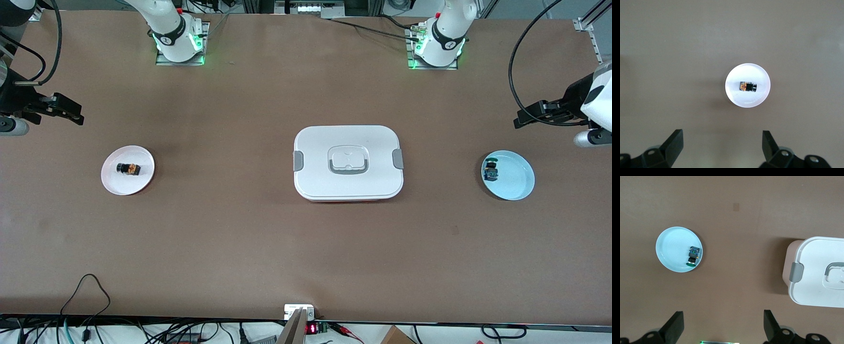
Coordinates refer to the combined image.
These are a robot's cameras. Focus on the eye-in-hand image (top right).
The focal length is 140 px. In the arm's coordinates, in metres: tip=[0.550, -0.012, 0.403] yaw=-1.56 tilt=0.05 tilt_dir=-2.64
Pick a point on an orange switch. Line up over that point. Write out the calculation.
Orange switch: pixel (746, 86)
Where the gripper would land: (726, 83)
Error right in the image: about 0.079 m
Error up in the image: about -0.012 m
Image right, in the arm's axes = (cos(yaw), sin(yaw)) = (cos(-1.56), sin(-1.56)) = (0.011, -1.000)
Image up, in the arm's axes = (-sin(yaw), cos(yaw)) = (1.000, 0.011)
Move = error right * image right + error up * image up = 0.079 * (0.011, -1.000) + (-0.012) * (1.000, 0.011) = (-0.011, -0.079) m
New position = tip + move = (0.550, -0.012) + (-0.011, -0.079) = (0.539, -0.091) m
Length of the move = sqrt((-0.011)^2 + (-0.079)^2) = 0.080 m
Lined up before the move (within 0.02 m)? 0.080 >= 0.02, so no
